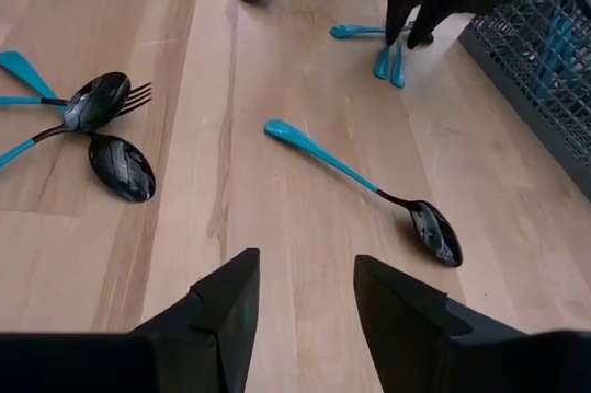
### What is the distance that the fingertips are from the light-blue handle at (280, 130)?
The distance from the fingertips to the light-blue handle at (280, 130) is 20.8 centimetres.

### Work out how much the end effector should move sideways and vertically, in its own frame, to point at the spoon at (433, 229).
To center the spoon at (433, 229) on the tool axis, the gripper moves 11.5 centimetres to the right and 6.7 centimetres down.

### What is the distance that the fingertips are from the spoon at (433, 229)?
The distance from the fingertips to the spoon at (433, 229) is 20.8 centimetres.

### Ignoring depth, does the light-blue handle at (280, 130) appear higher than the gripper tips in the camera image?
Yes.

